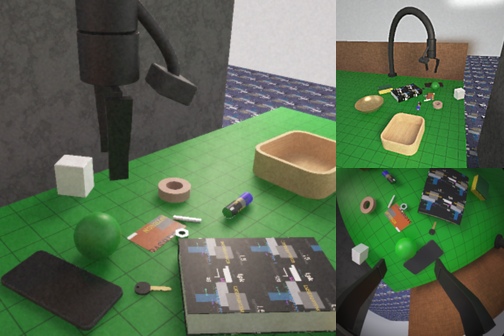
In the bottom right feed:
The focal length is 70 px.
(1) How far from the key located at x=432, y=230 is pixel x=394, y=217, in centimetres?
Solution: Somewhere around 13.4 centimetres.
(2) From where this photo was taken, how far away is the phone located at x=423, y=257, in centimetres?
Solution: Roughly 26.8 centimetres from the viewpoint.
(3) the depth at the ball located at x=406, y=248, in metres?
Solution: I'd say 0.191 metres.
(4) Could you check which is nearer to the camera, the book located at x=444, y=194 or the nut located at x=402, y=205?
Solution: Closer: the book
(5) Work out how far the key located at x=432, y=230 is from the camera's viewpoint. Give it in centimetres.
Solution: Looks like 23.3 centimetres.
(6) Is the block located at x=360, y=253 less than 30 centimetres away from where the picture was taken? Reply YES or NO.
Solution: YES.
